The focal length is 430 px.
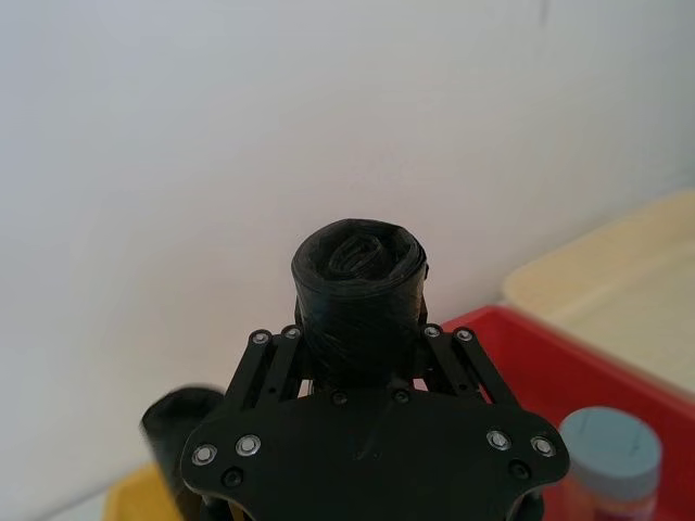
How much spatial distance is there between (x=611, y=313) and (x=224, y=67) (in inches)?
19.98

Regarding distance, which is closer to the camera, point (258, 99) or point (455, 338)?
point (455, 338)

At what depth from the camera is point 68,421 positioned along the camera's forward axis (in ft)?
1.217

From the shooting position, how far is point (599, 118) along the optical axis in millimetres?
511

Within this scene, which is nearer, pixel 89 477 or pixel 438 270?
pixel 89 477

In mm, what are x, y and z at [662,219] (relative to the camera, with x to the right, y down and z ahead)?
(394, -43, 532)

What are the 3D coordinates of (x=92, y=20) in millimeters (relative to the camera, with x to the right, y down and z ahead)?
(-171, -156, 283)

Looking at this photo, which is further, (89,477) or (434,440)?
(89,477)

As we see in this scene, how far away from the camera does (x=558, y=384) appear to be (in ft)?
1.122

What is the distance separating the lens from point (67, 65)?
0.287 metres

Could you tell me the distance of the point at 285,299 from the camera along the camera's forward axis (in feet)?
1.422

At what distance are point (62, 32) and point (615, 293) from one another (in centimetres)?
62.3

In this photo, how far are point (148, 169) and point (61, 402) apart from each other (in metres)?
0.216

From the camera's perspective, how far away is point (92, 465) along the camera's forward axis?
386mm

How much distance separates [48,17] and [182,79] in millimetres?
85

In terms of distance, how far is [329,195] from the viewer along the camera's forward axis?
40.7cm

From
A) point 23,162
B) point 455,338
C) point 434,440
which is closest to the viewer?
point 434,440

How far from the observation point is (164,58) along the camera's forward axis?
0.308 metres

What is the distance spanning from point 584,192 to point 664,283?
145mm

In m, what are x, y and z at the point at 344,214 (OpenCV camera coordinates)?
(-0.004, -0.039, 0.422)

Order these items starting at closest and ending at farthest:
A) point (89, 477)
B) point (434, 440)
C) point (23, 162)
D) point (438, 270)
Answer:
point (434, 440) → point (23, 162) → point (89, 477) → point (438, 270)

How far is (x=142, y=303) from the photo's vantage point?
14.69 inches

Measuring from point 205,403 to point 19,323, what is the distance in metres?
0.213
